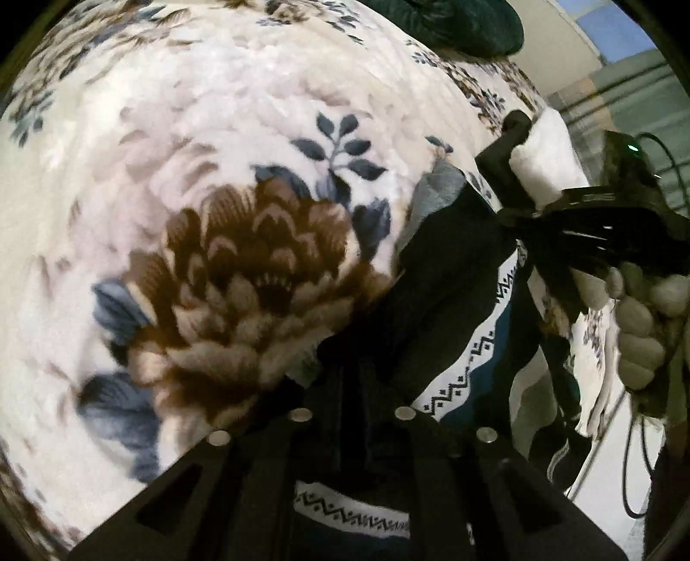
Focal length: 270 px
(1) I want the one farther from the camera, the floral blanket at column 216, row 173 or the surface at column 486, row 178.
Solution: the surface at column 486, row 178
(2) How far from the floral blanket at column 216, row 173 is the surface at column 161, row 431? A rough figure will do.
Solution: 15 cm
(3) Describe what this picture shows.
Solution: A wrist-camera view shows black gripper jaws over a dark patterned garment on a floral blanket, with a gloved hand holding another black device at the right.
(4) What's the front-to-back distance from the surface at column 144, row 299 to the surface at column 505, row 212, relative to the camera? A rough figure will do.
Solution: 11 cm
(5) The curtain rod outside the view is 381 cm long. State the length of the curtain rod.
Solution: 381 cm
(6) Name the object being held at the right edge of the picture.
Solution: a black gripper device
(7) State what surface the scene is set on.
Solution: a bed with a floral blanket
